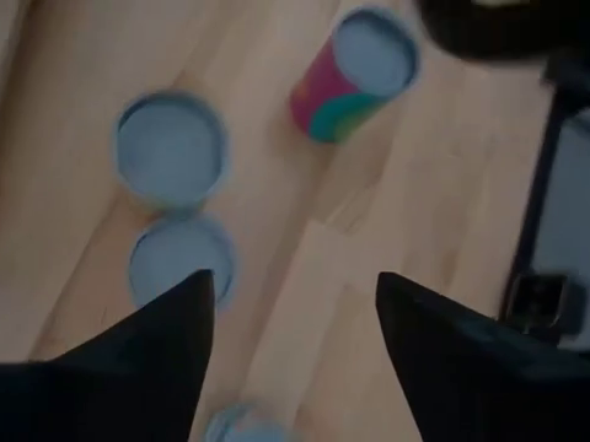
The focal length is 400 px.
Input: Depth of the point at x=31, y=219 from the viewer?
Output: roughly 9.9 inches
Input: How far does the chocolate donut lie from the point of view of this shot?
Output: I can't answer that: there isn't a chocolate donut in the photo.
Input: Compared with the point at x=160, y=127, is the point at x=54, y=119 closer to the camera?
Output: no
